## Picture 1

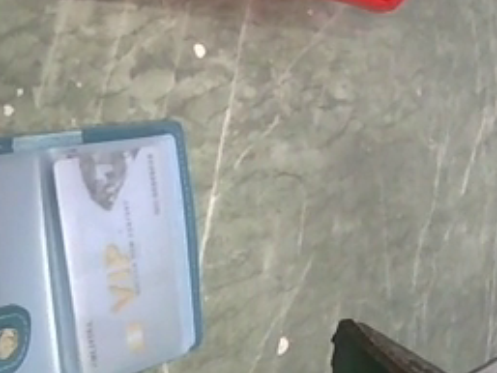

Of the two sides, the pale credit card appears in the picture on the left.
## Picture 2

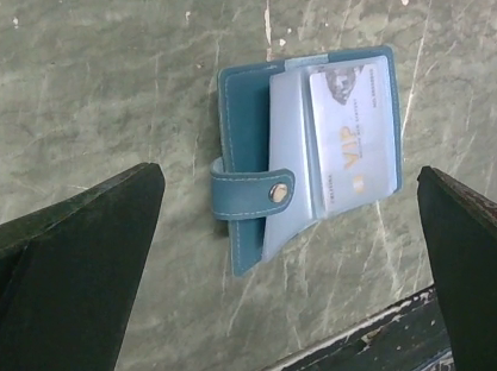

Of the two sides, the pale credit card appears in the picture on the right.
